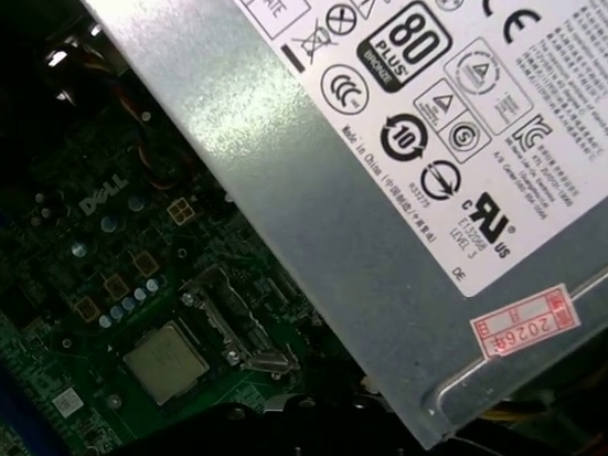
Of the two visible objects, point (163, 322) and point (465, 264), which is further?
point (163, 322)

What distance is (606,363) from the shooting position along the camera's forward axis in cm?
20.2

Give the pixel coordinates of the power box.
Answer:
(395,182)

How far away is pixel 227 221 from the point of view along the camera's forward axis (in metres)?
0.210

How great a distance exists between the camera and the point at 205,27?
6.5cm

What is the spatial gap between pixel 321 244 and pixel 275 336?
15.6 centimetres

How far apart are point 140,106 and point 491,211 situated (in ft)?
0.596

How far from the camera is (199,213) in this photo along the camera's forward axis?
0.206 metres

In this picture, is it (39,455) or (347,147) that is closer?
(347,147)

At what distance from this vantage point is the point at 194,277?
21.2 centimetres

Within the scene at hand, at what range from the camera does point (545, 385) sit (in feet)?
0.691

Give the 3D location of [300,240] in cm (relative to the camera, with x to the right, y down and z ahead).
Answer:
(0.0, 0.2, 6.6)

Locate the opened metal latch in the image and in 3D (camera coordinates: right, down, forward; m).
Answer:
(231, 327), at (-0.035, 0.048, 0.212)

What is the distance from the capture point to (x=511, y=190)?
64 mm

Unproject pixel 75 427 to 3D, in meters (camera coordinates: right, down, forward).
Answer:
(-0.117, 0.102, 0.219)

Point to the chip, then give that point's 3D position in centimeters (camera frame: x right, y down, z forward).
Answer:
(164,362), at (-6.7, 6.5, 20.9)

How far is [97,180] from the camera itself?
212mm

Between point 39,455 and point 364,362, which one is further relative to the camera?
point 39,455

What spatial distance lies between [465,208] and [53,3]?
16.0 centimetres

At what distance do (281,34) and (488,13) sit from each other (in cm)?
3.0
